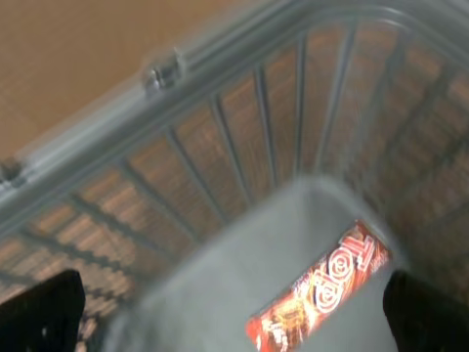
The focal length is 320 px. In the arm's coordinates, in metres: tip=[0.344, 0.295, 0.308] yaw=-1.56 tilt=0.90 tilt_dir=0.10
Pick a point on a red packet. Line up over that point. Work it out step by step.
Red packet: at (279, 328)
Where the gripper would land: (258, 316)
Error right in the picture ~ 0.022 m
Error up in the picture ~ -0.011 m
Picture right, in the arm's axes = (cos(yaw), sin(yaw)) = (cos(-1.56), sin(-1.56)) = (0.011, -1.000)
Picture up, in the arm's axes = (-sin(yaw), cos(yaw)) = (1.000, 0.011)
Move = error right * picture right + error up * picture up = 0.022 * (0.011, -1.000) + (-0.011) * (1.000, 0.011) = (-0.011, -0.022) m
New position = tip + move = (0.344, 0.295) + (-0.011, -0.022) = (0.333, 0.273) m
Distance to move = sqrt((-0.011)**2 + (-0.022)**2) = 0.025 m
Lined up already (within 0.02 m)? 0.025 >= 0.02, so no
